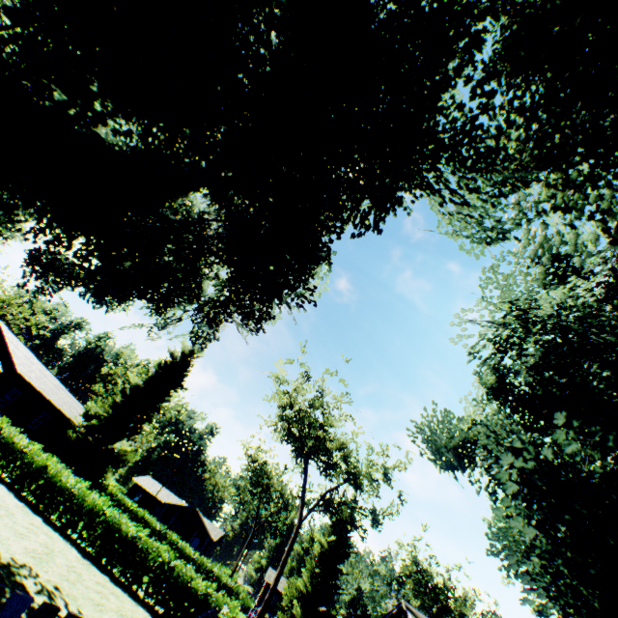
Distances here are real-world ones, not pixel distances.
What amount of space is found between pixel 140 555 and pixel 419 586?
5583 centimetres

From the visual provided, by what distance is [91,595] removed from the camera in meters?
10.7

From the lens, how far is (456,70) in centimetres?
795

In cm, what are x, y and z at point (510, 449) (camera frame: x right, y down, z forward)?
(898, 627, 1378)

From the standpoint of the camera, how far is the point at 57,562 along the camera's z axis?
11.3 metres

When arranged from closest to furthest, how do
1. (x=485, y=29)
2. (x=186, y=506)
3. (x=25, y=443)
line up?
(x=485, y=29)
(x=25, y=443)
(x=186, y=506)

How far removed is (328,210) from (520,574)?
22026 mm

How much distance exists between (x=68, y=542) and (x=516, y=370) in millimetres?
23293

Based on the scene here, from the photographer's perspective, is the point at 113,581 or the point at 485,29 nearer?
the point at 485,29

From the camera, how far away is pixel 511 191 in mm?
11367

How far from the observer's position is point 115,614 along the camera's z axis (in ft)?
35.0

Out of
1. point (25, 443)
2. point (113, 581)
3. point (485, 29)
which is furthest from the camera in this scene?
point (25, 443)

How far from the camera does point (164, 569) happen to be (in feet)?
49.4

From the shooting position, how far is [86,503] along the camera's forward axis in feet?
53.4

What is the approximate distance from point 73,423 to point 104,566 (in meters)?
24.5

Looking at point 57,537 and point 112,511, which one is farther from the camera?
point 112,511

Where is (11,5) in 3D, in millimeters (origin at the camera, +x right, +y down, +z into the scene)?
(-24523, -25000, 25438)

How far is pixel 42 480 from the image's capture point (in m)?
16.8

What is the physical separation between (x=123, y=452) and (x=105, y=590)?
27.5m

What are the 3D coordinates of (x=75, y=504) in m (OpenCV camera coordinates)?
(-12.33, 10.34, 16.34)

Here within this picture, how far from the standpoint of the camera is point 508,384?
52.4 ft

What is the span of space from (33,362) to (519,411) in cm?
4096

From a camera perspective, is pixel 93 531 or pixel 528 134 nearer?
pixel 528 134
